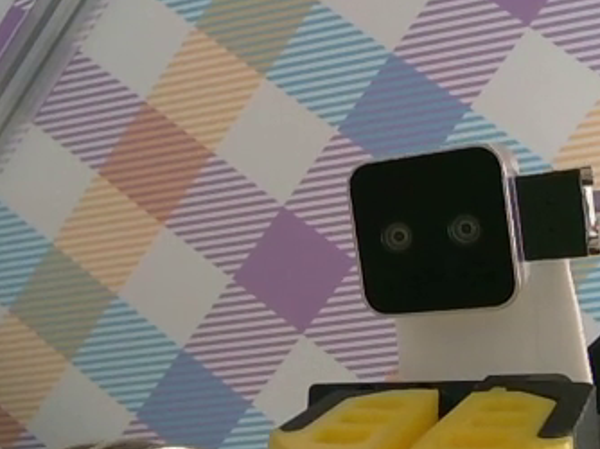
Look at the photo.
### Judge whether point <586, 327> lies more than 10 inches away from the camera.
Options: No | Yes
Yes

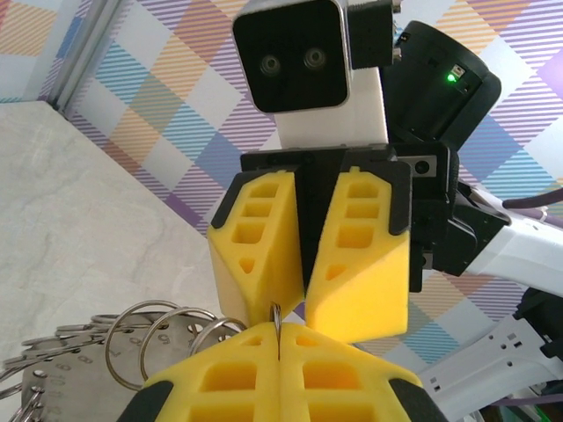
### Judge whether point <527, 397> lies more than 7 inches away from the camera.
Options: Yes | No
Yes

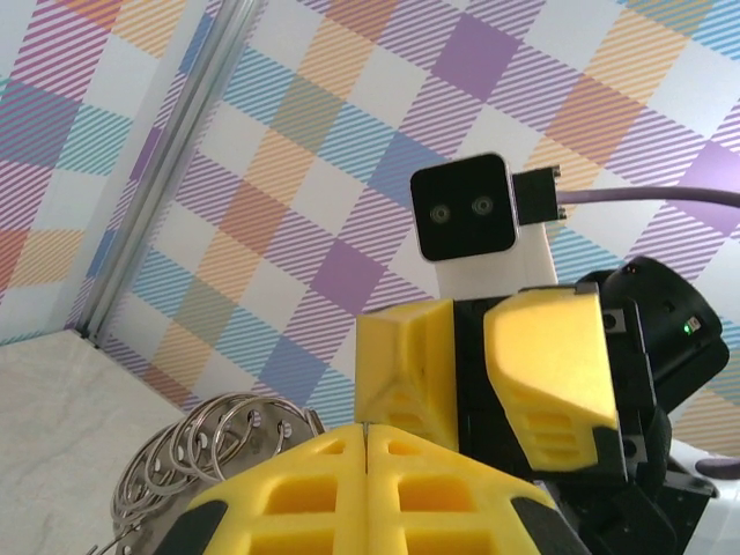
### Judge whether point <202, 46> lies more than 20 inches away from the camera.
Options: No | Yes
Yes

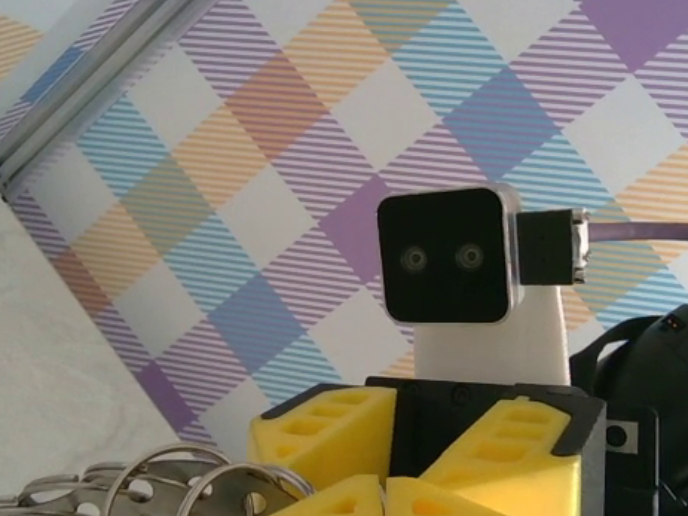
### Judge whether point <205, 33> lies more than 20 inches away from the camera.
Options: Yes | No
Yes

